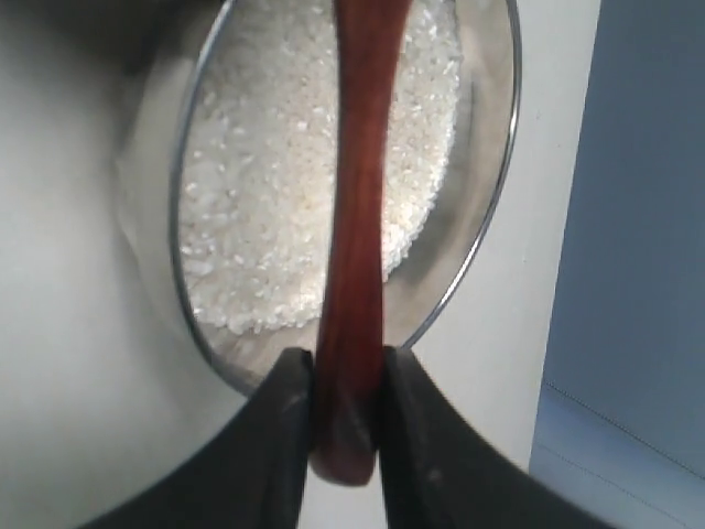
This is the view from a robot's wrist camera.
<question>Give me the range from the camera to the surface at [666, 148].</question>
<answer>66 centimeters</answer>
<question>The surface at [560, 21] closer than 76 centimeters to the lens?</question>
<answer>Yes</answer>
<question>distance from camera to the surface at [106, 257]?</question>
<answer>17 centimeters</answer>
